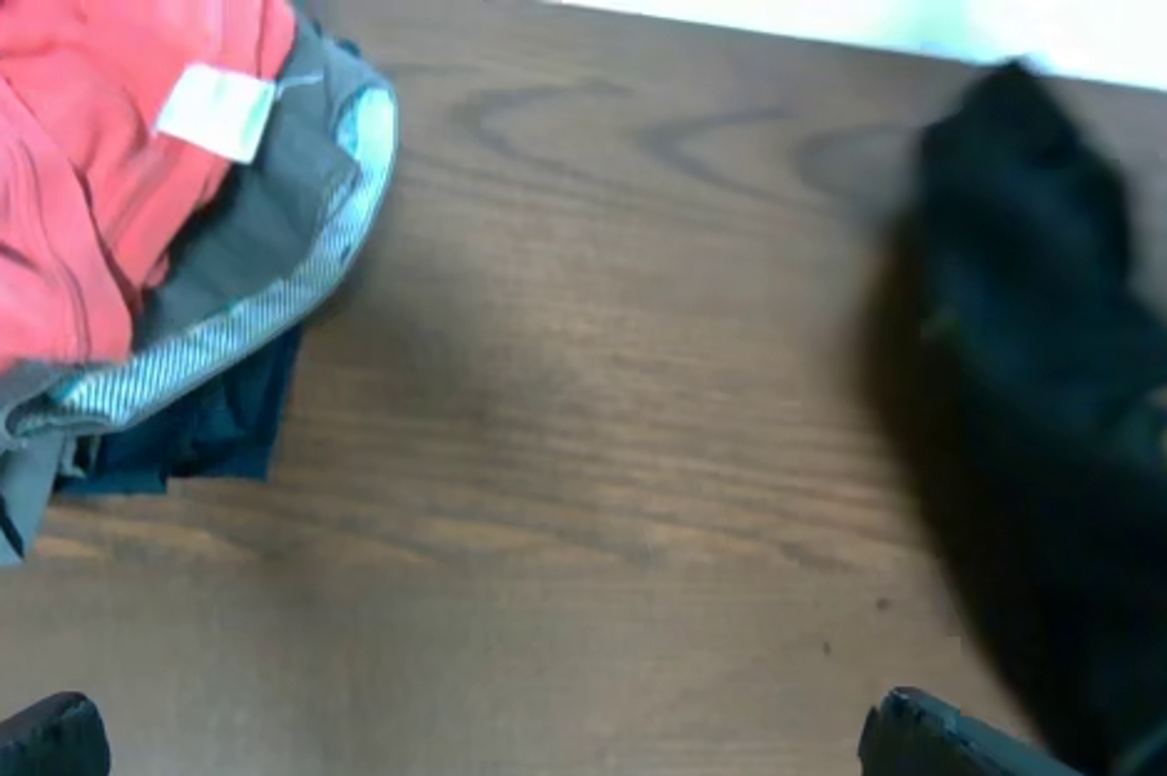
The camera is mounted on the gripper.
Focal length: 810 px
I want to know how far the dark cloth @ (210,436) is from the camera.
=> around 31.2cm
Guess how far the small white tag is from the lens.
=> around 28.6cm
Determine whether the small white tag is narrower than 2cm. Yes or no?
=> no
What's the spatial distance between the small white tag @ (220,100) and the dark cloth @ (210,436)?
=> around 12.2cm
